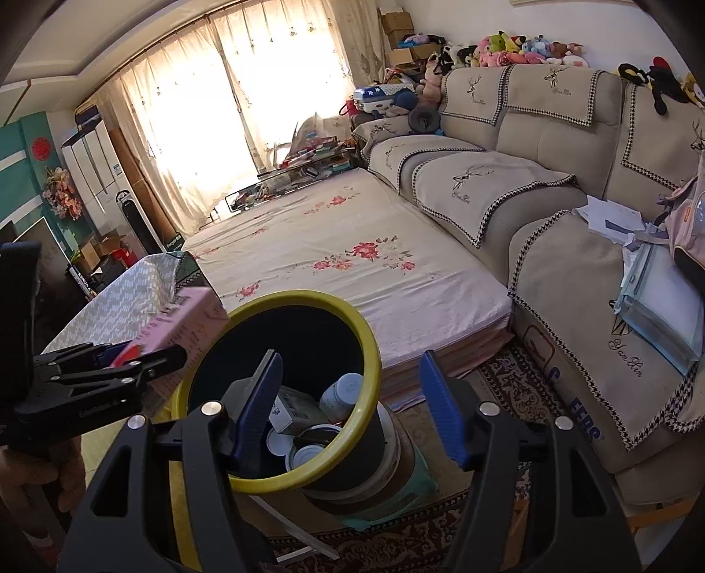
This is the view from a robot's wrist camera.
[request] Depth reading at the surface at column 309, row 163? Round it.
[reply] 89 inches.
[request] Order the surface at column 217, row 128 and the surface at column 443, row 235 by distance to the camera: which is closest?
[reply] The surface at column 443, row 235.
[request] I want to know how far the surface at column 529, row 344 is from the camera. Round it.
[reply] 29 inches.
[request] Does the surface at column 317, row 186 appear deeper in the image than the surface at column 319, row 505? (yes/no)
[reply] Yes.
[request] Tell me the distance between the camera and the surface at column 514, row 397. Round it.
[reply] 29 inches.
